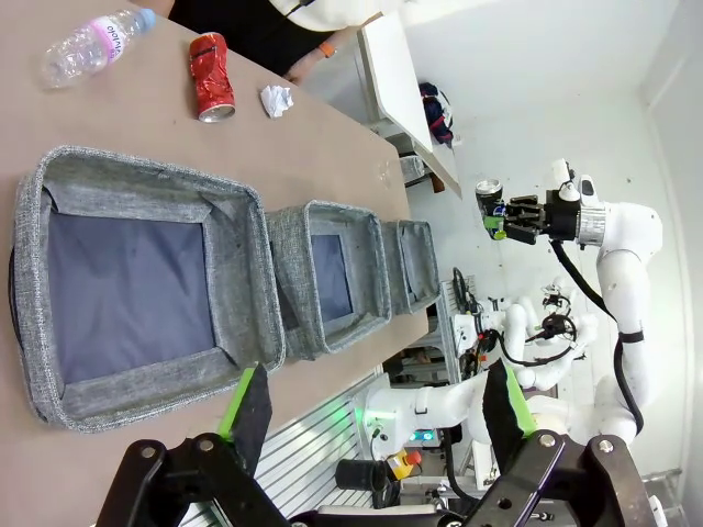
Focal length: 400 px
Operator: How far into the scene is the spot at x=504, y=172, counting from the camera? Round it. Tell me briefly.
Robot: Looks like 3.4m.
Operator: What's the distance from my viewpoint to the spot at x=149, y=256? Round it. Tell me briefly.
Robot: Around 0.4m.
Operator: Depth to the spot at x=607, y=343, please. Round it. Tell me briefly.
Robot: Maybe 3.1m.
Operator: What's the depth to the spot at x=581, y=137? Round it. Tell me briefly.
Robot: Maybe 3.1m.
Operator: what is distance of the spot at x=547, y=97 to the camera
Round it. Tell me briefly.
Robot: I'd estimate 3.0m.
Operator: Tell which is farther away: the spot at x=589, y=340 or the spot at x=580, y=462. Tell me briefly.
Robot: The spot at x=589, y=340.
